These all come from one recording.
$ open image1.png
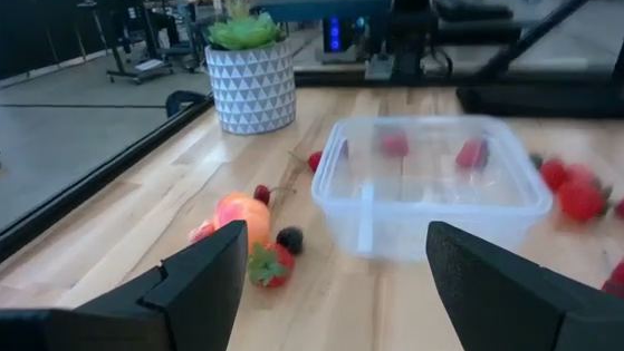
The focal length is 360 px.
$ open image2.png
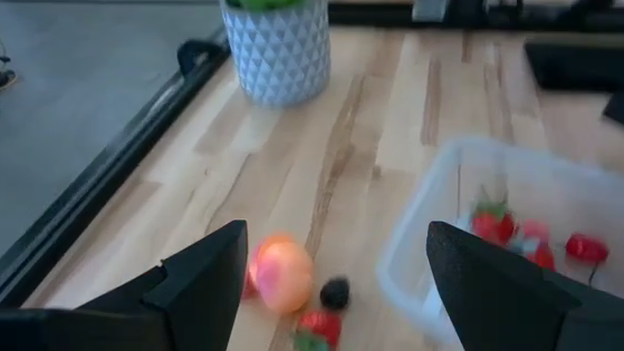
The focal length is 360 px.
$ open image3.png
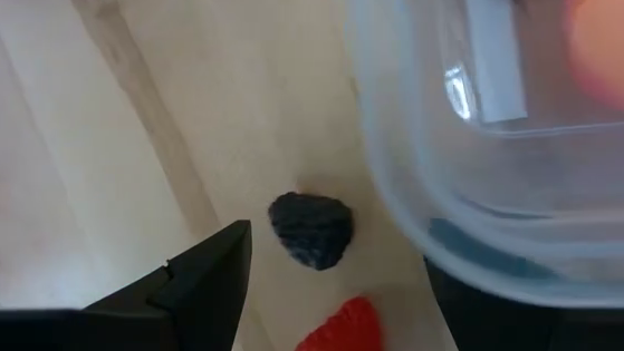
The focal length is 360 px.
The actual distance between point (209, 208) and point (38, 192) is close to 80 mm.
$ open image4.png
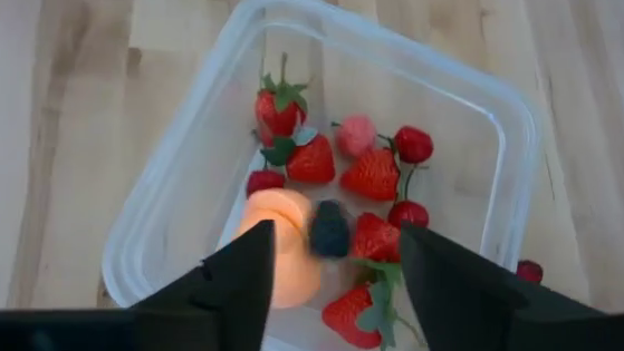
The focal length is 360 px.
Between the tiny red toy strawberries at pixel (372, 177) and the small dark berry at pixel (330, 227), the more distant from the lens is the tiny red toy strawberries.
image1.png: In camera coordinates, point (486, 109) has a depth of 551 mm.
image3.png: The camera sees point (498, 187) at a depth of 122 mm.
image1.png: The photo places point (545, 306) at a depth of 62 mm.
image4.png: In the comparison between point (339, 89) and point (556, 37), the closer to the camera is point (339, 89).
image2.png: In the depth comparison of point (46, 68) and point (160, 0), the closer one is point (46, 68).
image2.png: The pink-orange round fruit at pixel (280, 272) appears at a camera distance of 286 mm.
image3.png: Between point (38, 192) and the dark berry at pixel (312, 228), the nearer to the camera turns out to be the dark berry at pixel (312, 228).
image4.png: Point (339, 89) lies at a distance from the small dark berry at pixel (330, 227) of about 115 mm.
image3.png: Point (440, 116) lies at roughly 121 mm from the camera.
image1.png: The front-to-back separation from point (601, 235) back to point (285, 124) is 274 mm.
